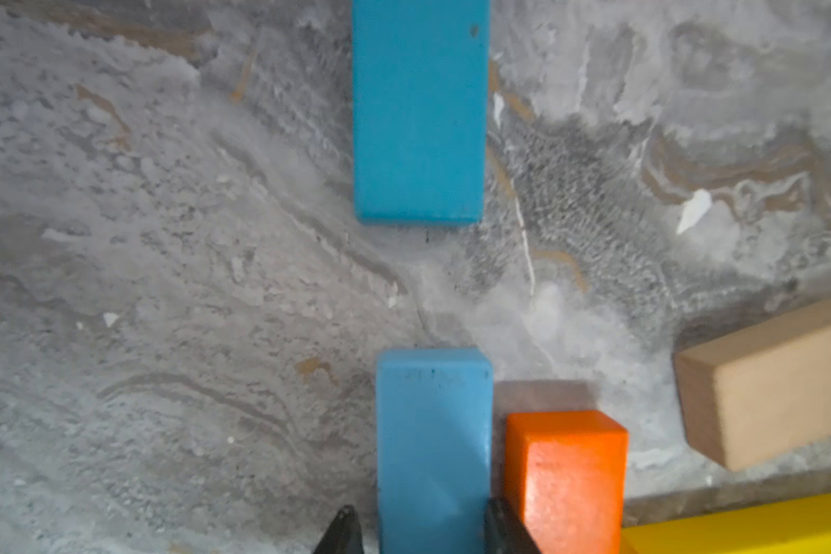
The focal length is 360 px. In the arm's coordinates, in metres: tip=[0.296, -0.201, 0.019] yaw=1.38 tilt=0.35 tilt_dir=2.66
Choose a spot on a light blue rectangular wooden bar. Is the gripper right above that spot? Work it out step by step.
Light blue rectangular wooden bar: pixel (432, 456)
Spot straight below the gripper: (423, 515)
Error right in the image ≈ 0.001 m
Error up in the image ≈ 0.021 m
Image right, in the arm's axes = (cos(yaw), sin(yaw)) = (cos(1.38), sin(1.38)) = (0.190, 0.982)
Image up, in the arm's axes = (-sin(yaw), cos(yaw)) = (-0.982, 0.190)
Move = error right × image right + error up × image up = 0.001 × (0.190, 0.982) + 0.021 × (-0.982, 0.190) = (-0.020, 0.005) m
New position = tip + move = (0.296, -0.201) + (-0.020, 0.005) = (0.276, -0.196) m
Distance to move = √((-0.020)² + 0.005²) = 0.021 m
Lined up (within 0.02 m)? 0.021 ≥ 0.02, so no
